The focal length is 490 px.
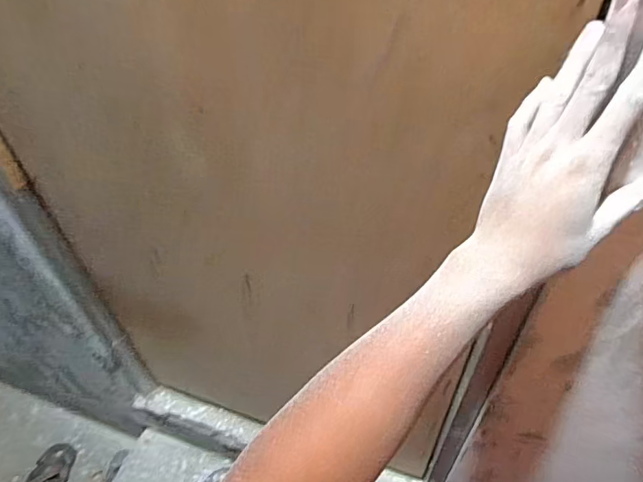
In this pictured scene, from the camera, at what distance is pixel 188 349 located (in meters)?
1.129

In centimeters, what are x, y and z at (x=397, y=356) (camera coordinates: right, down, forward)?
(5.3, 8.1, 32.9)

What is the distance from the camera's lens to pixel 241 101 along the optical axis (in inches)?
21.96

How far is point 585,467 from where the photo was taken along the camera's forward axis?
629 millimetres

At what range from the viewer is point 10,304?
105.5cm

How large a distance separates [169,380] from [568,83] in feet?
3.677

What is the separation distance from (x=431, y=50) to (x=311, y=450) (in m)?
0.333

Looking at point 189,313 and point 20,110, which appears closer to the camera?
point 20,110

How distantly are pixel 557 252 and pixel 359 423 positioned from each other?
0.177 meters

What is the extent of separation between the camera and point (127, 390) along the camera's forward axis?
4.051ft

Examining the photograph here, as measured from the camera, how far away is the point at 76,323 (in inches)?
41.07

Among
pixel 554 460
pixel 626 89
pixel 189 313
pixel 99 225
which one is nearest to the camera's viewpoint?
pixel 626 89

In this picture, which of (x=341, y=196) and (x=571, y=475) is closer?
(x=341, y=196)

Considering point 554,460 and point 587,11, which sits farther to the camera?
point 554,460

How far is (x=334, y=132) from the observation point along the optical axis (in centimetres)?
52.0

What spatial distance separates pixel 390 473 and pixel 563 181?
95.3 cm

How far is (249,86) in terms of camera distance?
0.539 m

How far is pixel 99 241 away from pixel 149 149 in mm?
334

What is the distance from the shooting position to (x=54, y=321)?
104.7 centimetres

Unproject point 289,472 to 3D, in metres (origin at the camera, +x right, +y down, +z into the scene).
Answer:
(-0.021, 0.154, 0.311)

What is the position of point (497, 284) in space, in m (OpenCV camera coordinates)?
(0.119, 0.030, 0.325)

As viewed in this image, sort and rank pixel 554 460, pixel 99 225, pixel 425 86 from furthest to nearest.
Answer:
pixel 99 225 → pixel 554 460 → pixel 425 86

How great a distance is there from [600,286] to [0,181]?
2.692ft
